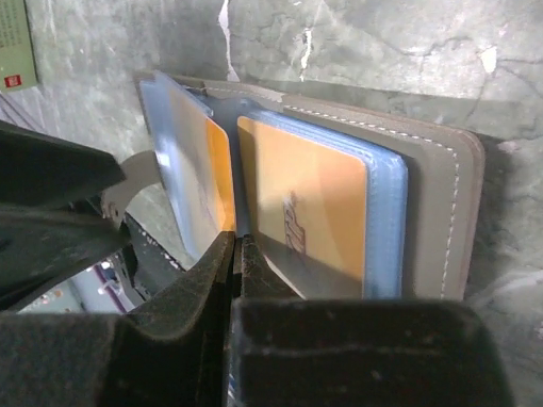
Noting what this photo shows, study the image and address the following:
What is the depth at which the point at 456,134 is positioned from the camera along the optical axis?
3.42 inches

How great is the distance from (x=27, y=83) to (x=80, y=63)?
13.5 centimetres

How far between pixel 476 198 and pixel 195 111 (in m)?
0.091

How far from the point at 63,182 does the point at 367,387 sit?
0.581ft

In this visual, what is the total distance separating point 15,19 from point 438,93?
0.329 m

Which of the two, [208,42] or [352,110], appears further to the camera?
[208,42]

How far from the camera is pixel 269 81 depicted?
0.428 feet

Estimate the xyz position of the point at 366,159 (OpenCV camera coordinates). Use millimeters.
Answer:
(21, -10, 94)

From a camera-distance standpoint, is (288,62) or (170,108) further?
(170,108)

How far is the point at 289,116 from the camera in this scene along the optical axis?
119 mm

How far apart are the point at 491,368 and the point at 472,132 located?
0.068 metres

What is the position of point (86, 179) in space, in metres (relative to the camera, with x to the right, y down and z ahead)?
(-0.080, -0.010, 0.178)

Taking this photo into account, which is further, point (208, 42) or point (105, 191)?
point (105, 191)

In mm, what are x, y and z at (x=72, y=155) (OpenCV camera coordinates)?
(-85, -21, 174)

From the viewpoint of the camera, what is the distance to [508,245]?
0.094 m

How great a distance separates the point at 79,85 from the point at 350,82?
0.760ft

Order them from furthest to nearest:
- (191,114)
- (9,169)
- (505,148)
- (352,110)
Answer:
1. (9,169)
2. (191,114)
3. (352,110)
4. (505,148)

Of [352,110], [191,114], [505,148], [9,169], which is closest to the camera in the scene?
[505,148]

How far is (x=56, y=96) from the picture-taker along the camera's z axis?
13.06 inches

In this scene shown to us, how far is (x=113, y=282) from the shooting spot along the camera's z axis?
448mm

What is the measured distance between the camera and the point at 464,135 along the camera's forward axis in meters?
0.087

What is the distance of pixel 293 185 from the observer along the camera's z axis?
0.119 metres

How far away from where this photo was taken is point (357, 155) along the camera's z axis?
0.315 feet
